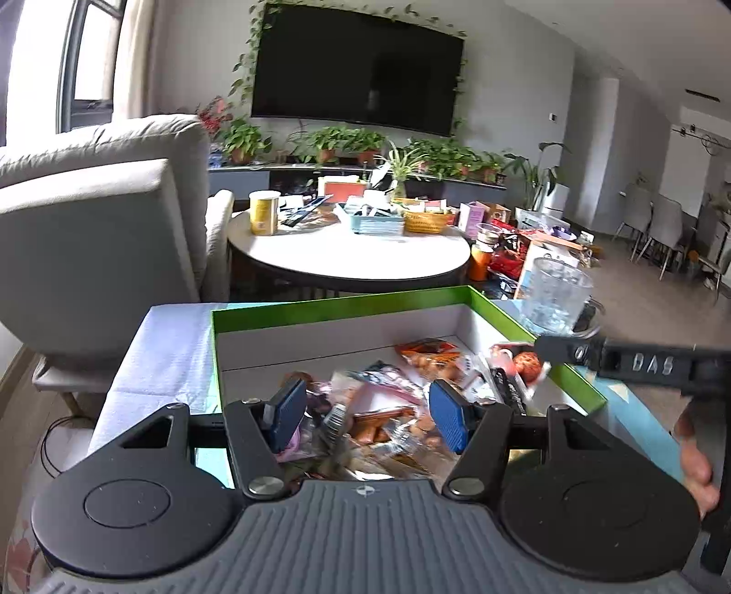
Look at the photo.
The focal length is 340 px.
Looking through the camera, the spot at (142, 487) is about 5.1 cm away.
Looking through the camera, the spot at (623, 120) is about 289.8 cm away.
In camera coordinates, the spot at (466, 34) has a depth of 209.0 cm.
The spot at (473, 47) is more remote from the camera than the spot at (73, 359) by 153.6 cm.
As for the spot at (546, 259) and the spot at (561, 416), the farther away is the spot at (546, 259).
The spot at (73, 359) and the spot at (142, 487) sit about 91.7 cm from each other.
